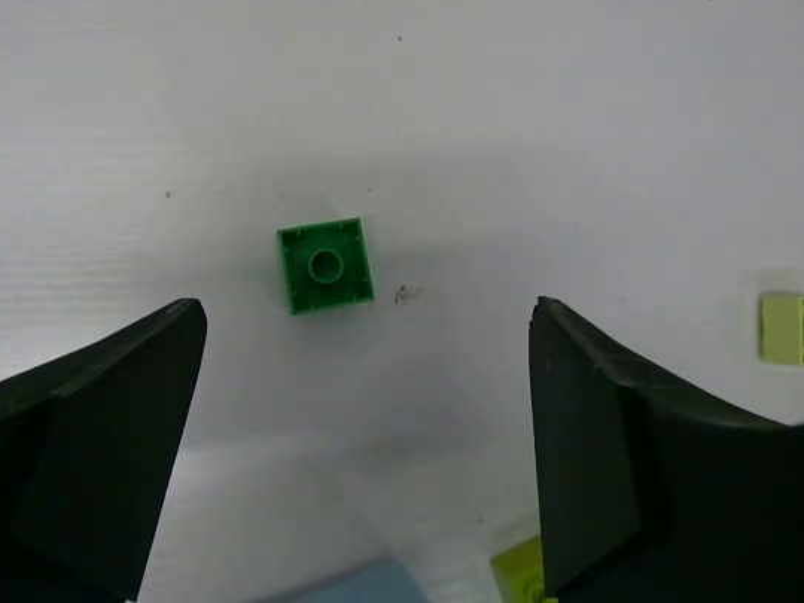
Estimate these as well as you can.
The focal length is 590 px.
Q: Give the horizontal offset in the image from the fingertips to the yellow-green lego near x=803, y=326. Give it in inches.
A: right: 8 inches
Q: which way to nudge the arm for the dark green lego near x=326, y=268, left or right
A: left
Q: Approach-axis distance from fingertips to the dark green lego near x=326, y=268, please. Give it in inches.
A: 2 inches
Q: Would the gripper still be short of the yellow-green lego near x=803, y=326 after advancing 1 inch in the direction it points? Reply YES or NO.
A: YES
